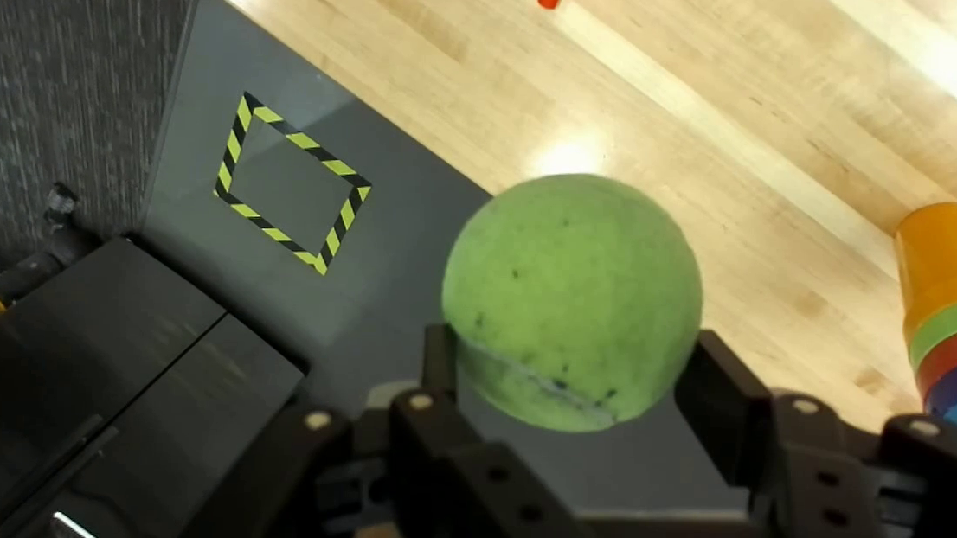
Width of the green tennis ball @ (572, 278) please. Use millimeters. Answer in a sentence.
The real width of the green tennis ball @ (572, 278) is roughly 57 millimeters.
